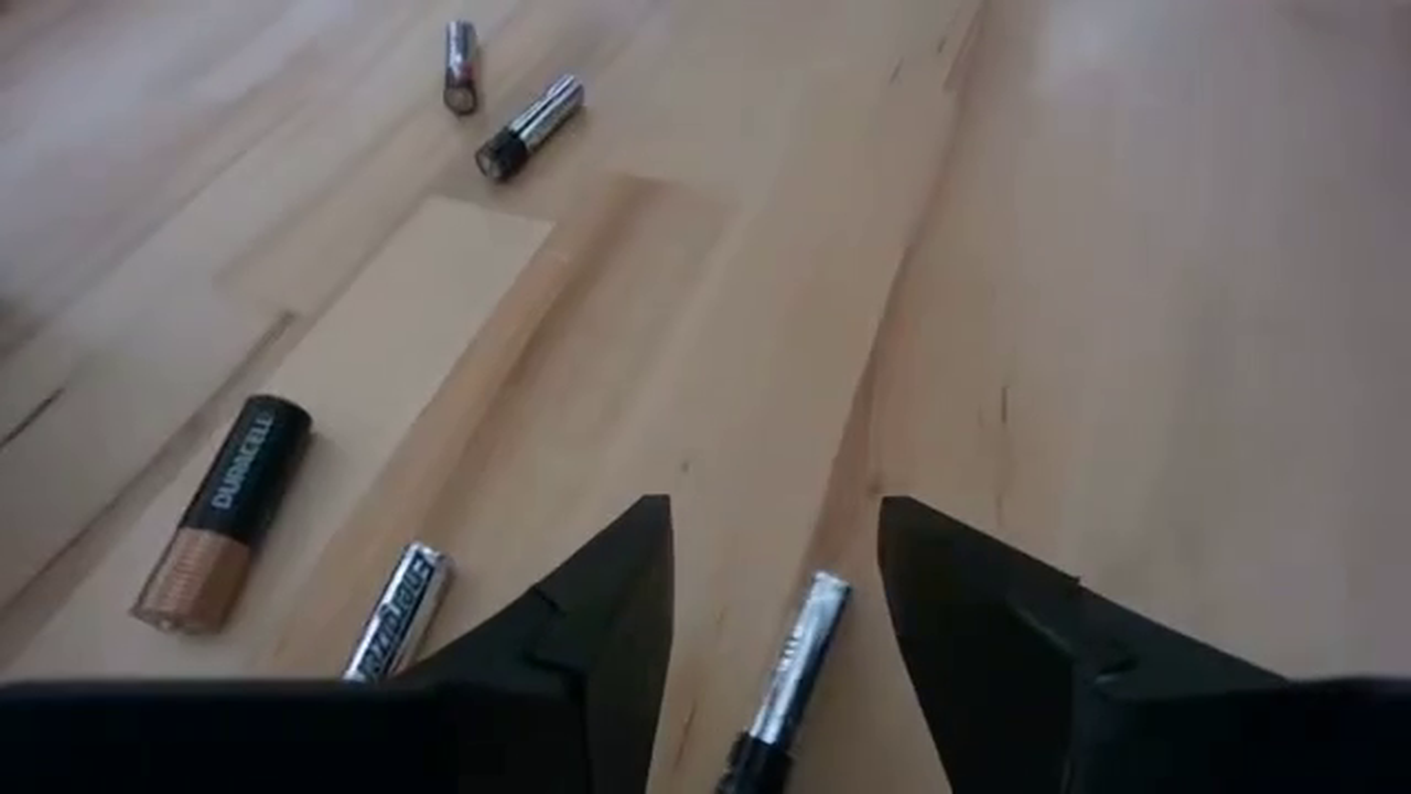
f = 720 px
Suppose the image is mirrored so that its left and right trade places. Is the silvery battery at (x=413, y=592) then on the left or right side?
right
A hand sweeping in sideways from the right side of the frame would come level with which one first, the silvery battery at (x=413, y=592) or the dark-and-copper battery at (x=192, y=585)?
the silvery battery
